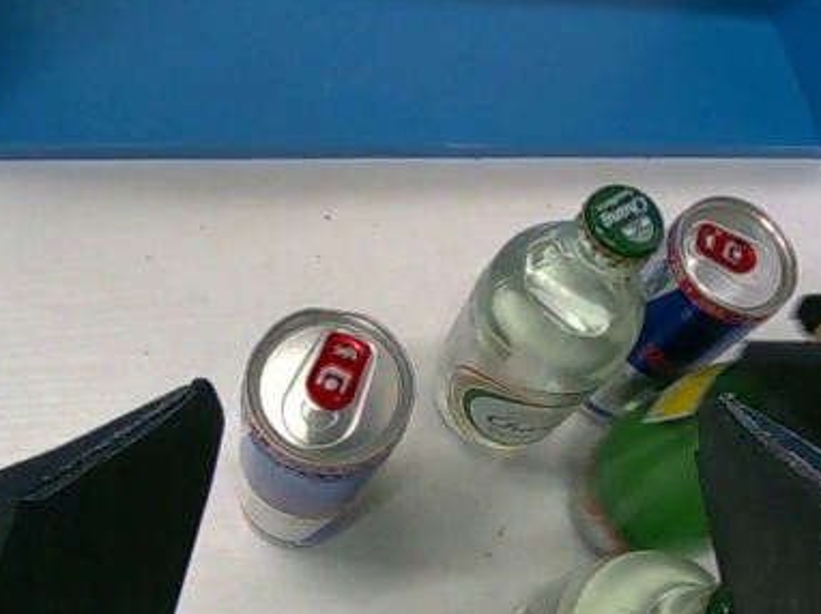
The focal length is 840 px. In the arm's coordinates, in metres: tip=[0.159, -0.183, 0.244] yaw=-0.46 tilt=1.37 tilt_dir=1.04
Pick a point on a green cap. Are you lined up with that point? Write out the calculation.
Green cap: at (624, 220)
Where the gripper would land if it went straight down: (301, 601)
Offset right in the picture: about 0.071 m
Offset up in the picture: about 0.098 m
Picture right, in the arm's axes = (cos(yaw), sin(yaw)) = (cos(-0.46), sin(-0.46)) = (0.896, -0.444)
Picture up, in the arm's axes = (-sin(yaw), cos(yaw)) = (0.444, 0.896)
Move = offset right * picture right + offset up * picture up = 0.071 * (0.896, -0.444) + 0.098 * (0.444, 0.896) = (0.107, 0.056) m
Target = tip + move = (0.159, -0.183) + (0.107, 0.056) = (0.266, -0.127) m
Length of the move = sqrt(0.107^2 + 0.056^2) = 0.121 m
Lined up (within 0.02 m)? 0.121 >= 0.02, so no
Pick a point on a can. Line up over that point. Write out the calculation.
Can: at (327, 402)
Where the gripper would land if it went straight down: (301, 601)
Offset right in the picture: about -0.011 m, after correcting for the viewing angle (in raw pixels, the point is right of the landing spot)
Offset up in the picture: about 0.039 m
Picture right, in the arm's axes = (cos(yaw), sin(yaw)) = (cos(-0.46), sin(-0.46)) = (0.896, -0.444)
Picture up, in the arm's axes = (-sin(yaw), cos(yaw)) = (0.444, 0.896)
Move = offset right * picture right + offset up * picture up = -0.011 * (0.896, -0.444) + 0.039 * (0.444, 0.896) = (0.007, 0.040) m
Target = tip + move = (0.159, -0.183) + (0.007, 0.040) = (0.166, -0.143) m
Length of the move = sqrt(0.007^2 + 0.040^2) = 0.041 m
Lined up before the move (within 0.02 m)? 0.041 >= 0.02, so no
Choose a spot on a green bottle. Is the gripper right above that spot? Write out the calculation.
Green bottle: at (637, 494)
Where the gripper would land if it went straight down: (301, 601)
Offset right in the picture: about 0.110 m
Offset up in the picture: about 0.032 m
Picture right, in the arm's axes = (cos(yaw), sin(yaw)) = (cos(-0.46), sin(-0.46)) = (0.896, -0.444)
Picture up, in the arm's axes = (-sin(yaw), cos(yaw)) = (0.444, 0.896)
Move = offset right * picture right + offset up * picture up = 0.110 * (0.896, -0.444) + 0.032 * (0.444, 0.896) = (0.113, -0.020) m
Target = tip + move = (0.159, -0.183) + (0.113, -0.020) = (0.272, -0.203) m
Length of the move = sqrt(0.113^2 + (-0.020)^2) = 0.115 m
Lined up (within 0.02 m)? 0.115 >= 0.02, so no
